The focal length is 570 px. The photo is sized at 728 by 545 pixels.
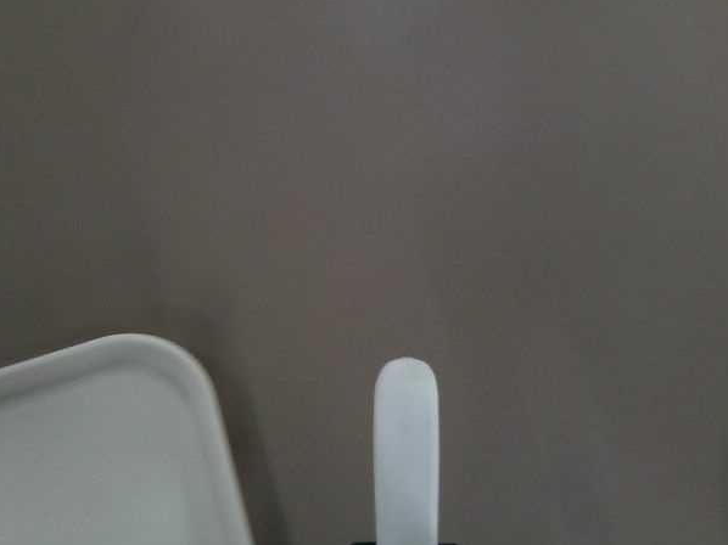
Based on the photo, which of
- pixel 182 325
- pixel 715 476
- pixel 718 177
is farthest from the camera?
pixel 718 177

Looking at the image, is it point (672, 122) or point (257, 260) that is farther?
point (672, 122)

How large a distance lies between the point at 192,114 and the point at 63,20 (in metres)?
0.068

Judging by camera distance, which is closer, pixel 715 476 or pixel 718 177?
pixel 715 476

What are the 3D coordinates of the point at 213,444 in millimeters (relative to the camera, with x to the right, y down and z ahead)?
(-58, 66, 218)

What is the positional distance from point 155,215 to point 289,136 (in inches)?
2.58

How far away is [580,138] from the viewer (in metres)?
0.270

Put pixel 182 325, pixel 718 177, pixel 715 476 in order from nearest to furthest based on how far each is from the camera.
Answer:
1. pixel 182 325
2. pixel 715 476
3. pixel 718 177

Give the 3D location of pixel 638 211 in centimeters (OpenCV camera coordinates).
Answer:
(13.0, -2.9, 26.8)

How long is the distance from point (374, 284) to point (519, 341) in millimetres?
68

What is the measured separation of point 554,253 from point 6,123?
9.37 inches

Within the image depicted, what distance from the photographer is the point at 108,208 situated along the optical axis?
0.228 m

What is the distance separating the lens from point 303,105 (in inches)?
9.84

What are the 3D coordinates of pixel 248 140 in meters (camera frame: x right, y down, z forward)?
(-0.049, -0.057, 0.243)

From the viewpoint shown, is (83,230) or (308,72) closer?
(83,230)

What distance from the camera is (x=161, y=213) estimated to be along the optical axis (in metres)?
0.231

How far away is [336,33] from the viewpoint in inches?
10.18

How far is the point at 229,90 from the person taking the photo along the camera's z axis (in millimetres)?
246

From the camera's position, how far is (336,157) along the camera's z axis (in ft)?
0.814

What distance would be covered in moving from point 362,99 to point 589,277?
0.131m

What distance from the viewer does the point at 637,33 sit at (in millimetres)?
286

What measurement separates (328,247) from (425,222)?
1.76 inches

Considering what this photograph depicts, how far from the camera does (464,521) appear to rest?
228 mm
